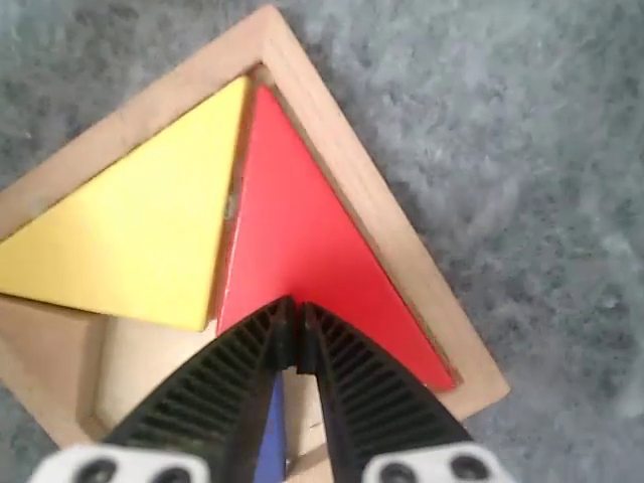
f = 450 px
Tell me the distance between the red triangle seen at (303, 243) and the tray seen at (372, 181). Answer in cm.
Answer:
2.5 cm.
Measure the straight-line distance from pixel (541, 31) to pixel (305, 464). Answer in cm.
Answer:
13.7 cm.
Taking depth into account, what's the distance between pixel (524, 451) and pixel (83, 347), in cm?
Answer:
13.3 cm.
